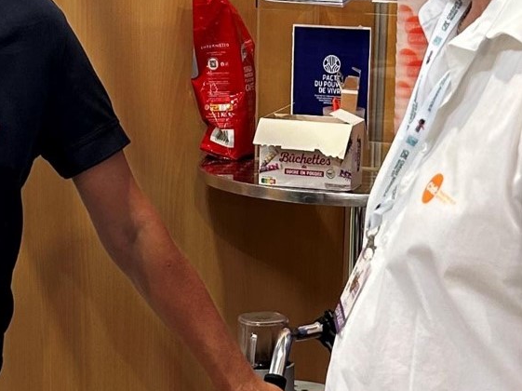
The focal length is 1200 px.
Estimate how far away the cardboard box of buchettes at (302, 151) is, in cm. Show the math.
Edge pixels: (255, 151), (362, 151)
Real size ≈ 21.0 cm
Size in the image = 362 - 255 = 107 px
Depth = focal length · real size / size in the image = 1200 · 21.0 / 107 = 235.5 cm
